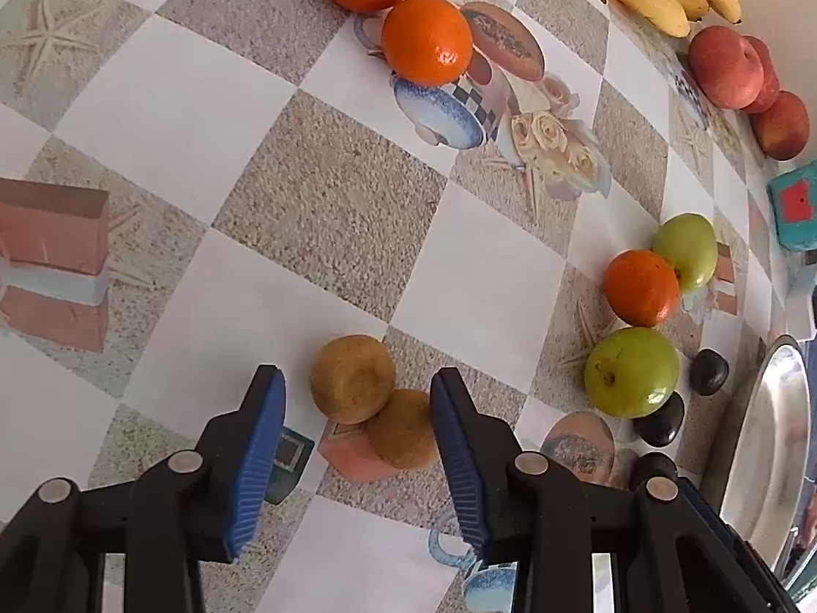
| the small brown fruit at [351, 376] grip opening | 2.4 cm |
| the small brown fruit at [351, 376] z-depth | 12.1 cm |
